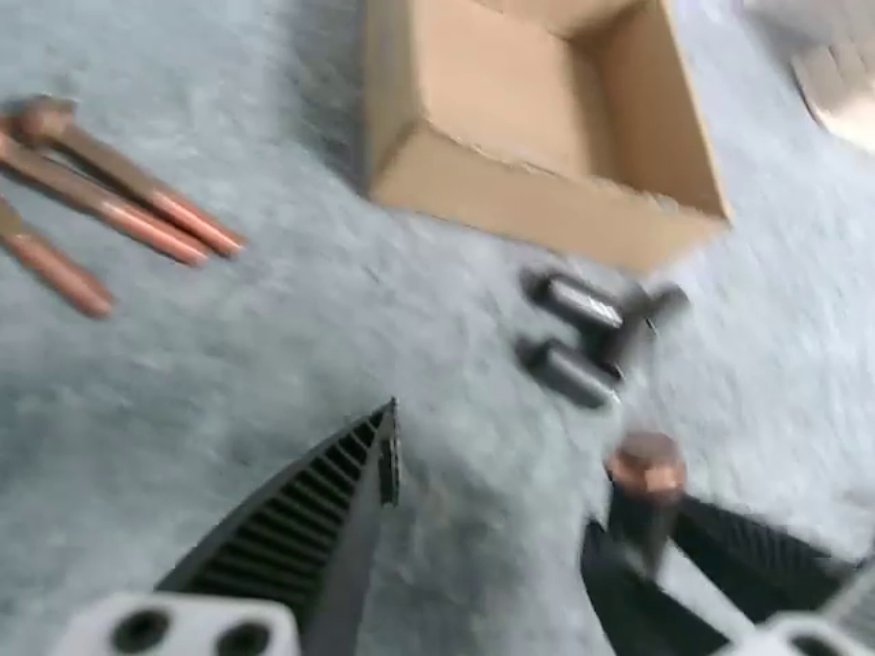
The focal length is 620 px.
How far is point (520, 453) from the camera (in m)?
0.24
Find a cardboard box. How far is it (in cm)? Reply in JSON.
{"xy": [536, 122], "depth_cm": 32.3}
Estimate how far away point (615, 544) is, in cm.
16.5
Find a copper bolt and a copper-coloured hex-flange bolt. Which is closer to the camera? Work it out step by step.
Copper bolt: at (645, 468), depth ≈ 15.4 cm
Copper-coloured hex-flange bolt: at (44, 122), depth ≈ 19.1 cm
Compare the depths: 15.4 < 19.1
Answer: copper bolt
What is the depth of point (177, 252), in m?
0.20
